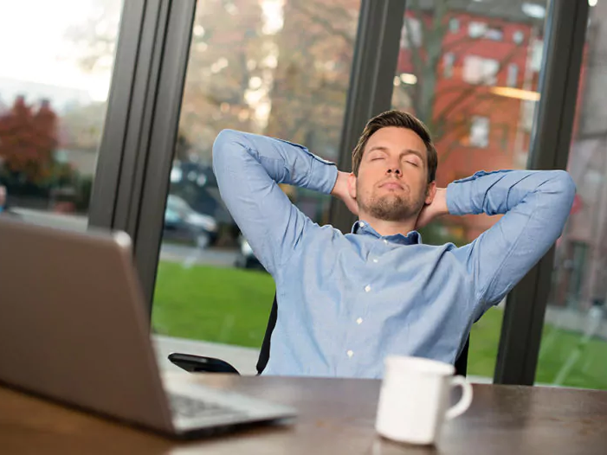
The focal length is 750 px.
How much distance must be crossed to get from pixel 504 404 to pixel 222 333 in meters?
1.86

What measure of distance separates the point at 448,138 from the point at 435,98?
0.59 ft

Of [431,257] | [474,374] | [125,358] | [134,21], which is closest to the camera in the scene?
[125,358]

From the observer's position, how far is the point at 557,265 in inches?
129

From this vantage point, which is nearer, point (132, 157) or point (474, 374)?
point (132, 157)

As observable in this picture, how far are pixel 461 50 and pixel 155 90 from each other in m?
1.30

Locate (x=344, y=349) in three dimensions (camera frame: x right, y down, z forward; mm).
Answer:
(104, 311, 1905)

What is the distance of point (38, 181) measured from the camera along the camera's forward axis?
9.03 feet

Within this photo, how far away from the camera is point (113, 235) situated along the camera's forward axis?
74cm

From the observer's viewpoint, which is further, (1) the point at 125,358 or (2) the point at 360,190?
(2) the point at 360,190

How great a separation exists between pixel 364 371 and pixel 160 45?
1.49 m

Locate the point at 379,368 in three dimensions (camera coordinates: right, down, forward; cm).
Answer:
(19, 36, 188)

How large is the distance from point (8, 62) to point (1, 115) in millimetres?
193

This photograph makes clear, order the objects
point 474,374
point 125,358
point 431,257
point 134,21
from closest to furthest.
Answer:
point 125,358, point 431,257, point 134,21, point 474,374

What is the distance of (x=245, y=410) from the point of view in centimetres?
93

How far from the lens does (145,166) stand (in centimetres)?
274

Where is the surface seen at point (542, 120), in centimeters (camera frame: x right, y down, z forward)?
(102, -46, 316)

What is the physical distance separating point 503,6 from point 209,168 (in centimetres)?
145

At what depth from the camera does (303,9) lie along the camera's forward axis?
2.98 meters

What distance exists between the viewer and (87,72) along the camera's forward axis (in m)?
2.76

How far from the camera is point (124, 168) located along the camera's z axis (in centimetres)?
272

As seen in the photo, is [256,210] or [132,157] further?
[132,157]

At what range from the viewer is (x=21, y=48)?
107 inches
